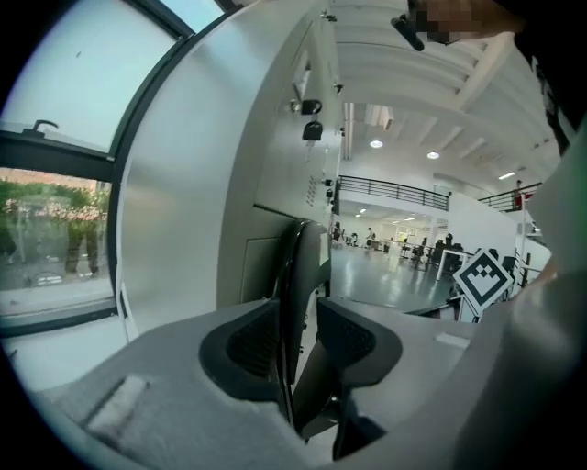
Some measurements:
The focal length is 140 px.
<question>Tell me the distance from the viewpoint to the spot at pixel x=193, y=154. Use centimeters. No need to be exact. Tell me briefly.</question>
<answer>The spot at pixel x=193, y=154 appears at a camera distance of 10 cm.</answer>
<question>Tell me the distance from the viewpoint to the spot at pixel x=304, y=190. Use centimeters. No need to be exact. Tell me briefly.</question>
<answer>The spot at pixel x=304, y=190 appears at a camera distance of 25 cm.</answer>
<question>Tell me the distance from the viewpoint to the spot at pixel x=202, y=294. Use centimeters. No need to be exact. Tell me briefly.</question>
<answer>The spot at pixel x=202, y=294 appears at a camera distance of 10 cm.</answer>
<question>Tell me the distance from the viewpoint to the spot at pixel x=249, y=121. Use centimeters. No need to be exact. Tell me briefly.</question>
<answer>The spot at pixel x=249, y=121 appears at a camera distance of 9 cm.</answer>
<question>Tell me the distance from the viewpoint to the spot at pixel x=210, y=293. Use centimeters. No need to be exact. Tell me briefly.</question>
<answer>The spot at pixel x=210, y=293 appears at a camera distance of 9 cm.</answer>
